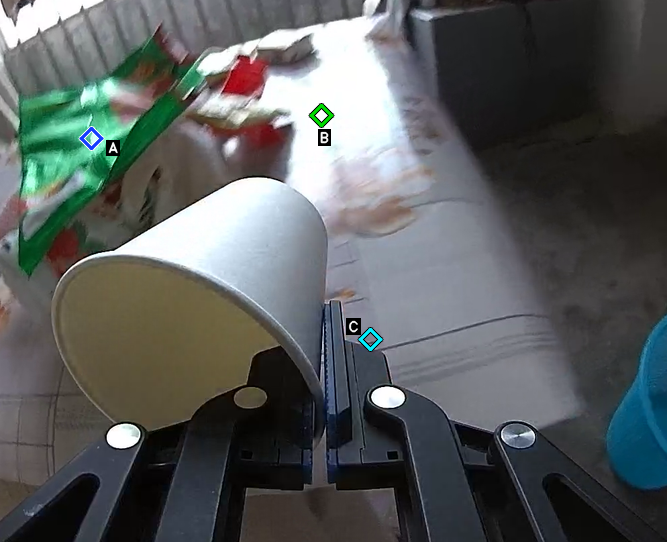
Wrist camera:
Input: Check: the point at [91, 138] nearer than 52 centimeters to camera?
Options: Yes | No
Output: Yes
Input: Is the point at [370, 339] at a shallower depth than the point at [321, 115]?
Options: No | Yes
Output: Yes
